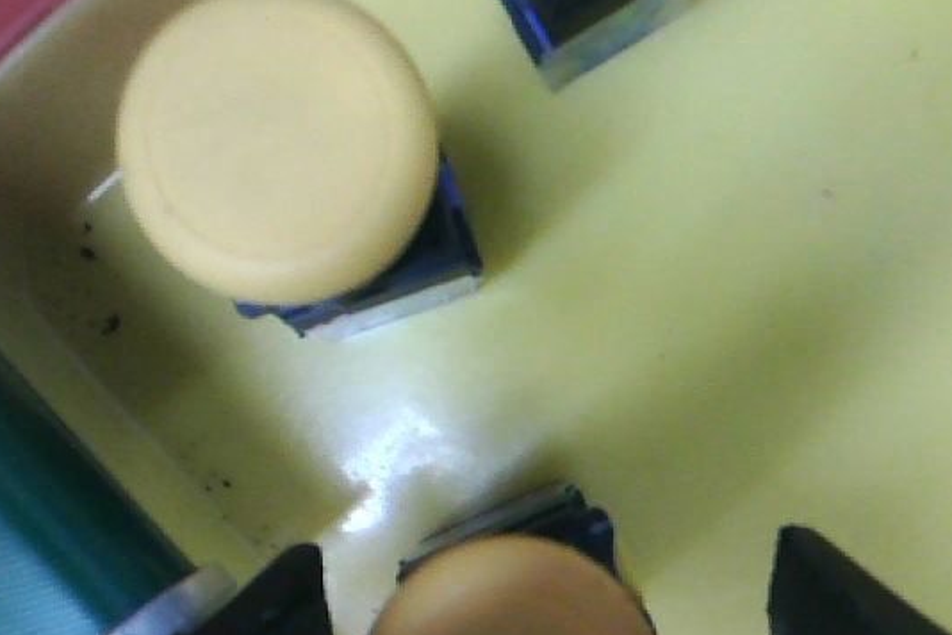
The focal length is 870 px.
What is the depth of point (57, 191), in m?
0.177
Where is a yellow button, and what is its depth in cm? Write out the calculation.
Position in the image: (279, 152)
Endpoints: (126, 84), (426, 204)
Apparent size = √((426 − 126)² + (204 − 84)²) = 323 px
True size ≈ 3.9 cm
Distance from the camera = focal length × true size / apparent size = 870 × 3.9 / 323 = 10.5 cm
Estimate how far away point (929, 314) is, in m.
0.183
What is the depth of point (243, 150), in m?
0.106
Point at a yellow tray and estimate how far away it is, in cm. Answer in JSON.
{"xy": [803, 252], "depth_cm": 18.5}
